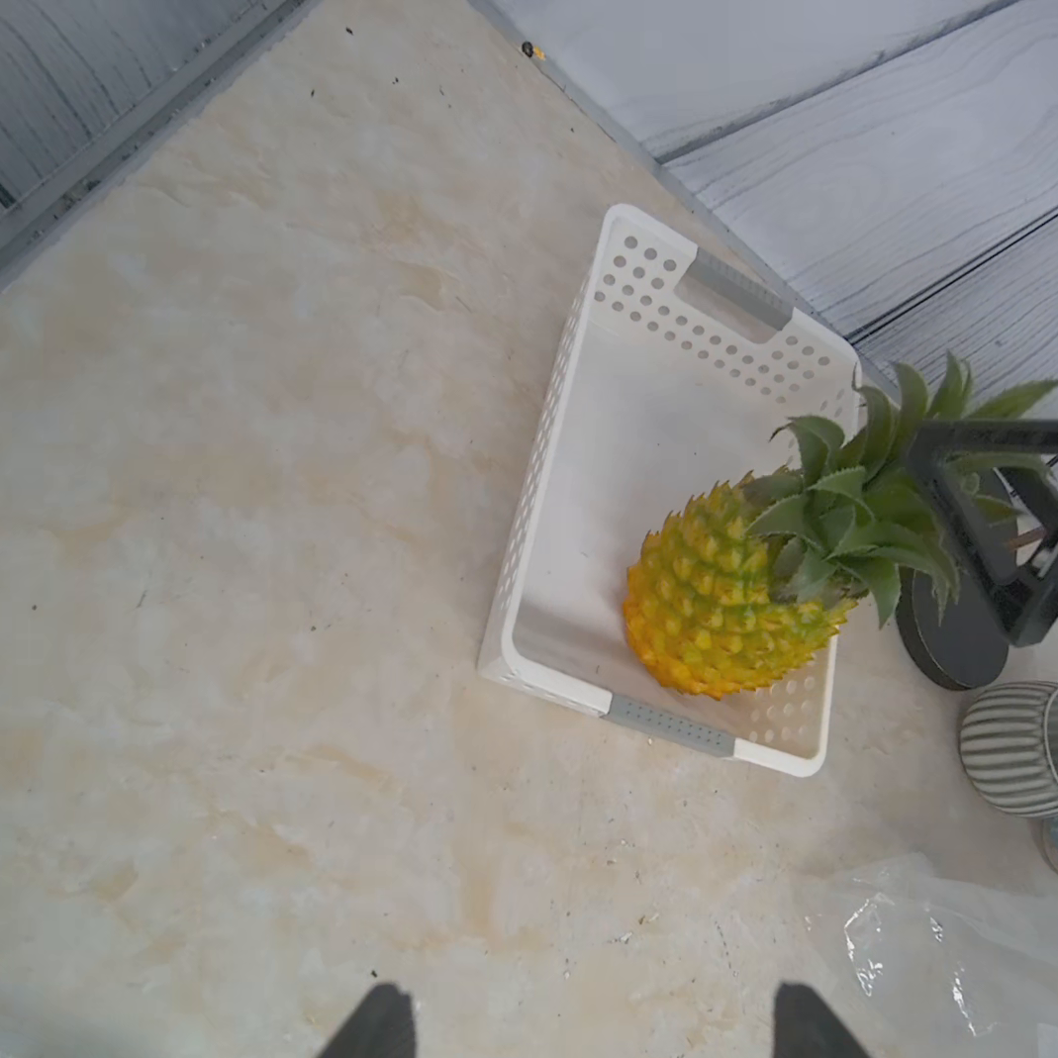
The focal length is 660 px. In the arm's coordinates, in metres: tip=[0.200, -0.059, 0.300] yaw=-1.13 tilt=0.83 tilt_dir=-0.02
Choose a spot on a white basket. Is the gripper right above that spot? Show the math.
White basket: at (557, 413)
Where the gripper would land: (333, 870)
Offset right in the picture ≈ 0.088 m
Offset up in the picture ≈ 0.222 m
Picture right, in the arm's axes = (cos(yaw), sin(yaw)) = (cos(-1.13), sin(-1.13)) = (0.427, -0.904)
Picture up, in the arm's axes = (-sin(yaw), cos(yaw)) = (0.904, 0.427)
Move = offset right × picture right + offset up × picture up = 0.088 × (0.427, -0.904) + 0.222 × (0.904, 0.427) = (0.238, 0.015) m
Target = tip + move = (0.200, -0.059) + (0.238, 0.015) = (0.438, -0.044) m
Length of the move = √(0.238² + 0.015²) = 0.238 m
Lined up (within 0.02 m)? 0.238 ≥ 0.02, so no
